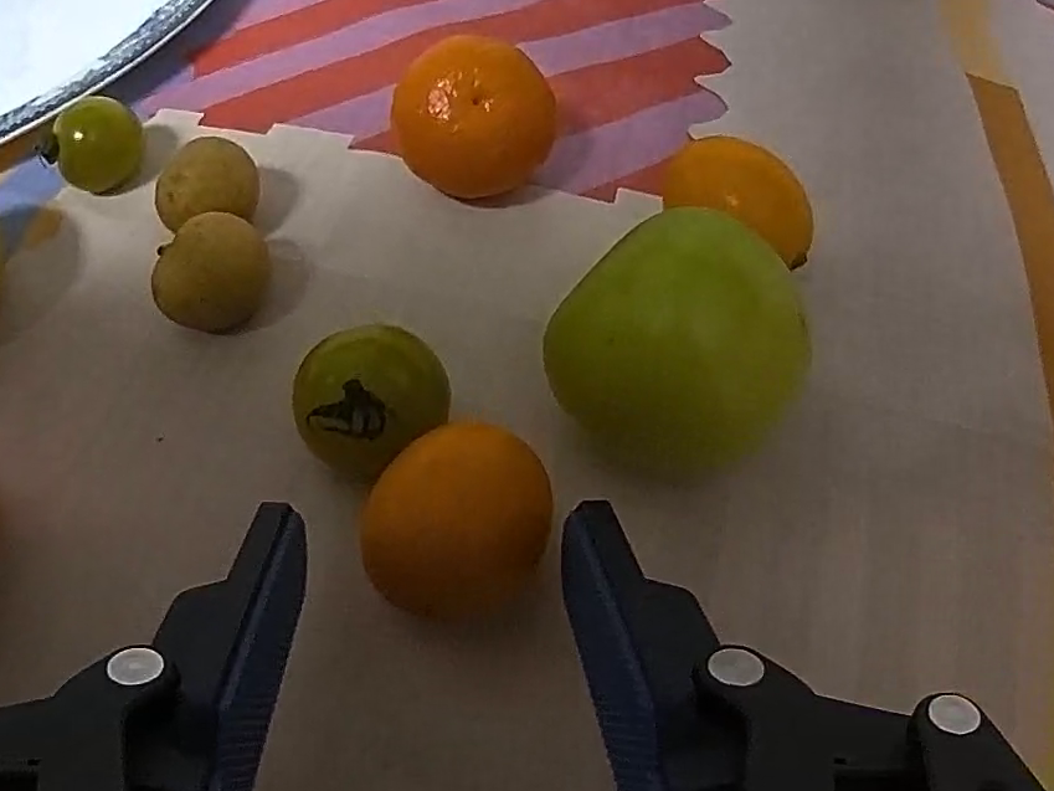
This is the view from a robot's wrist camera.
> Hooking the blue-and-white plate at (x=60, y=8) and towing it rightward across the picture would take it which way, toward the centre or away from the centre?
Toward the centre
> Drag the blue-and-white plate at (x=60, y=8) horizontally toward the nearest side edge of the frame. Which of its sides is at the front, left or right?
Left
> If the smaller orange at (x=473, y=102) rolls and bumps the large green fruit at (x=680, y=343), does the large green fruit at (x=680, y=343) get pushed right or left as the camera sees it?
Right
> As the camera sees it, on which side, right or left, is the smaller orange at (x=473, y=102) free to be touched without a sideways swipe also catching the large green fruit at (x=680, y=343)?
Left
